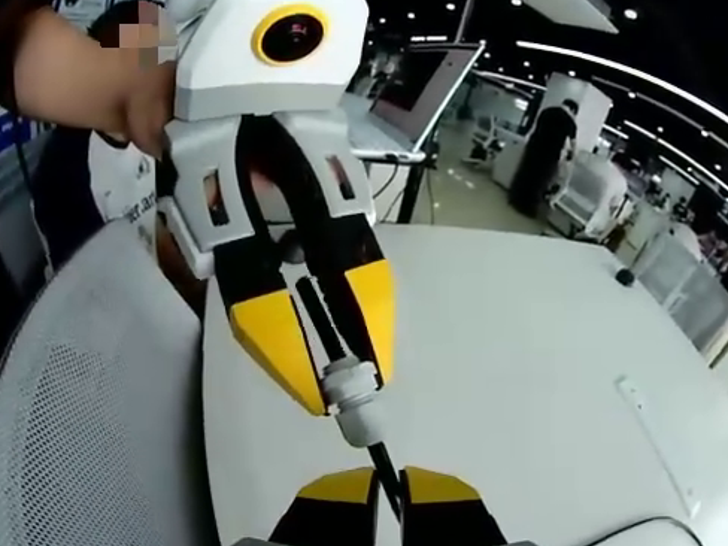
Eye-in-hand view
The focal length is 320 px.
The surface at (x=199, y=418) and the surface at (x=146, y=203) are 56.9 cm apart.
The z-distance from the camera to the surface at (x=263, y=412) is 26.4 cm.
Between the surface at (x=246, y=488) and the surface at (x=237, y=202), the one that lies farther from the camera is the surface at (x=246, y=488).
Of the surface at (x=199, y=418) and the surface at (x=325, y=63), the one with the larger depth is the surface at (x=199, y=418).
